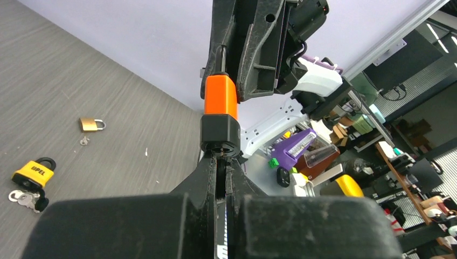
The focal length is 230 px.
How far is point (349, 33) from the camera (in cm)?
73.3
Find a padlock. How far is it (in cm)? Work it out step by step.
Pixel: (89, 126)
Opposite edges: (80, 124), (105, 124)
Apparent size = 105 - 80 = 25 px
True size ≈ 5.8 cm
Depth = focal length × true size / apparent size = 230 × 5.8 / 25 = 53.4 cm
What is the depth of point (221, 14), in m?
0.20
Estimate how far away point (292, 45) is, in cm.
30.4
